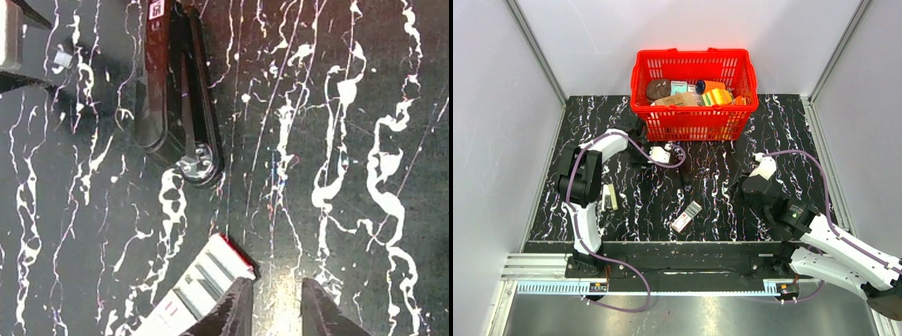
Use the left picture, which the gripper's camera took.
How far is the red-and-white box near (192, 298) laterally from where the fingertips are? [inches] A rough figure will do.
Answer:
3 inches left
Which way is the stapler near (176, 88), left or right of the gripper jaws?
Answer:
Left
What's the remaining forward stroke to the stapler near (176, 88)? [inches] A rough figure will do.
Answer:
8 inches
